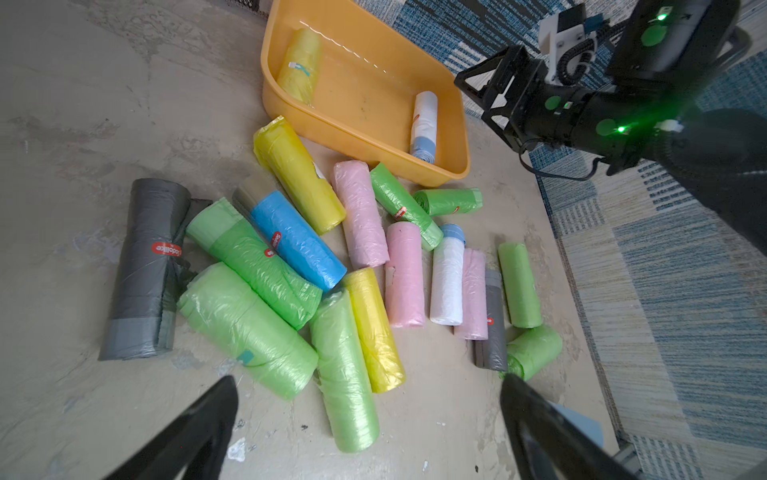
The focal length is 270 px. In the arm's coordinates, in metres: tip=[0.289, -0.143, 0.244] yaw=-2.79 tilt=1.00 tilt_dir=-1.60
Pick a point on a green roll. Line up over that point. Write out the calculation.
Green roll: at (225, 311)
Spot straight below the gripper: (267, 372)
Gap right in the picture ~ -0.043 m
Gap up in the picture ~ 0.046 m
Picture right, in the arm's axes = (cos(yaw), sin(yaw)) = (cos(-2.79), sin(-2.79)) = (-0.939, -0.344)
Picture up, in the arm's axes = (-sin(yaw), cos(yaw)) = (0.344, -0.939)
Move = gap right * picture right + gap up * picture up = -0.043 * (-0.939, -0.344) + 0.046 * (0.344, -0.939) = (0.056, -0.028) m
New position = tip + move = (0.289, -0.143) + (0.056, -0.028) = (0.345, -0.171) m
Length of the move = sqrt(0.056**2 + (-0.028)**2) = 0.063 m
Lined up before moving (within 0.02 m)? 0.063 >= 0.02, so no
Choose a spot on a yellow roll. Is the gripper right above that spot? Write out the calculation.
Yellow roll: at (281, 152)
Spot straight below the gripper: (267, 372)
Gap right in the picture ~ -0.019 m (measured in the arm's xy plane; from this camera angle, the point appears right of the landing spot)
Gap up in the picture ~ 0.218 m
Picture right, in the arm's axes = (cos(yaw), sin(yaw)) = (cos(-2.79), sin(-2.79)) = (-0.939, -0.344)
Picture up, in the arm's axes = (-sin(yaw), cos(yaw)) = (0.344, -0.939)
Move = gap right * picture right + gap up * picture up = -0.019 * (-0.939, -0.344) + 0.218 * (0.344, -0.939) = (0.093, -0.198) m
New position = tip + move = (0.289, -0.143) + (0.093, -0.198) = (0.382, -0.341) m
Length of the move = sqrt(0.093**2 + (-0.198)**2) = 0.219 m
Lined up (within 0.02 m)? 0.219 >= 0.02, so no
